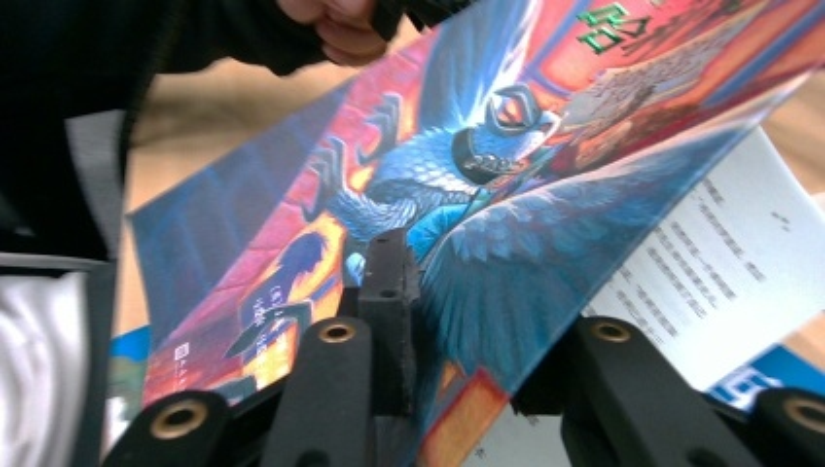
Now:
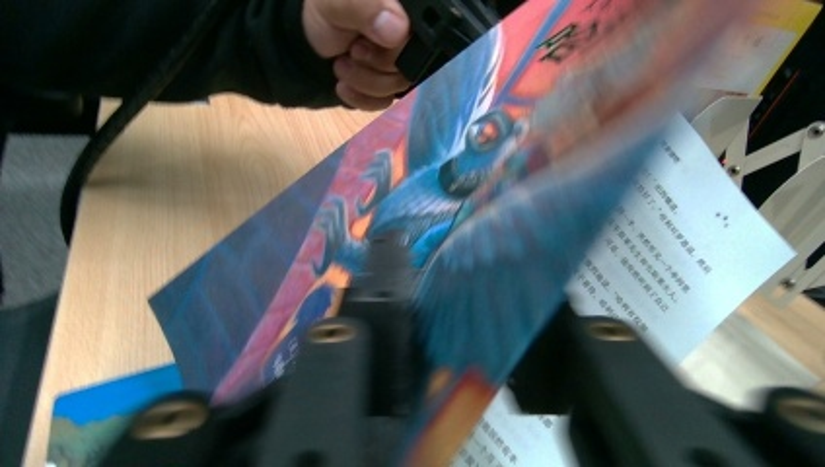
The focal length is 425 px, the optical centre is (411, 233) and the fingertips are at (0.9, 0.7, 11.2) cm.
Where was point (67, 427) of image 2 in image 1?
[126, 364]
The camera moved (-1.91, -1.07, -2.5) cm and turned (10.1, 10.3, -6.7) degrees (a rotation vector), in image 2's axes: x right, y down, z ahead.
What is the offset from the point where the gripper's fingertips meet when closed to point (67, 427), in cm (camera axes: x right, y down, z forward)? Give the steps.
In image 1: (126, 364)
Lens distortion: small
Without the rotation = (126, 364) rotated by (-10.1, -10.3, 6.7) degrees = (-53, 433)
Shift in x = -53 - 67 = -120 px
Pixels from centre = -53 - 411 = -464 px
Depth = (focal length · move right - pixels from centre · move ahead) / shift = (425 · (-1.91) - (-464) · (-2.5)) / (-120) = (-811.75 - 1160) / (-120) = -1971.75 / (-120) = 16.4 cm
Right of the camera ≈ -13.4 cm
Down from the camera ≈ 7.6 cm
Offset = (right, down, depth) - fingertips = (-13.4, 7.6, 16.4) - (0.9, 0.7, 11.2) = (-14.3, 6.9, 5.2) cm
Would closing now pinch that exact spot? no
